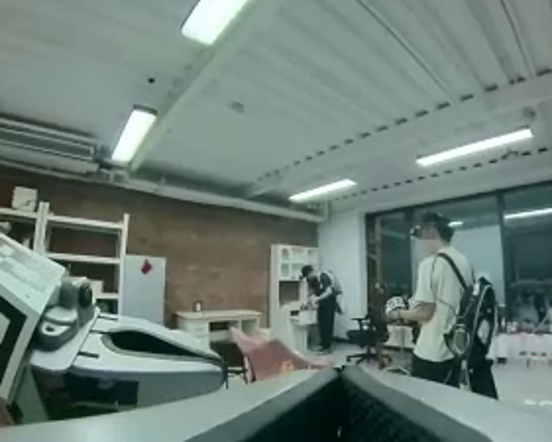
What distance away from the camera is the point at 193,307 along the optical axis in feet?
15.079

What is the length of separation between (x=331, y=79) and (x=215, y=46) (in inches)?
38.32

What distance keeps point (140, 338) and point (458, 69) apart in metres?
2.589

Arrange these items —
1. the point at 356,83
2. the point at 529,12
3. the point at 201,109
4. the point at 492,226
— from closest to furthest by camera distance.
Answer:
the point at 529,12, the point at 356,83, the point at 201,109, the point at 492,226

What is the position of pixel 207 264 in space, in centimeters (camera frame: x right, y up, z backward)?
(-111.8, -69.2, -482.7)

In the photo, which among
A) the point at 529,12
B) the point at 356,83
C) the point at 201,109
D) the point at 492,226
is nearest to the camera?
the point at 529,12

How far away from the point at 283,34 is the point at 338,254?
4.155 metres

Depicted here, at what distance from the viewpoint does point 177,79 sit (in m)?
2.400

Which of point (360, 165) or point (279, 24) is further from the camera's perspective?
point (360, 165)

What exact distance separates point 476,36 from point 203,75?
1917mm

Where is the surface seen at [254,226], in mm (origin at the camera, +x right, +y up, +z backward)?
(-393, -106, -5400)

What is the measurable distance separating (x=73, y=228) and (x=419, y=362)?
4.122 meters

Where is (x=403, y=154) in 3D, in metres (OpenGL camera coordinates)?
(1.639, 0.887, -3.563)

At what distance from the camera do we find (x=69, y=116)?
9.697 feet

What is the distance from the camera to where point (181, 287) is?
178.59 inches

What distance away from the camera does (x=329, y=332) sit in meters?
4.662

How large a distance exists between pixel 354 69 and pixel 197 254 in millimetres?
3630

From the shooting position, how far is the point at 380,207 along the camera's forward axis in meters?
4.996

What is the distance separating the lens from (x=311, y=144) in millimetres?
3530

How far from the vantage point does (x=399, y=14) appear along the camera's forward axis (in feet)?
5.030

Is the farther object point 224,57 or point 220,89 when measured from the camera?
point 220,89

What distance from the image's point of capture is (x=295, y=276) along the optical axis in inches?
213.94

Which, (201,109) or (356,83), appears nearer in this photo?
(356,83)
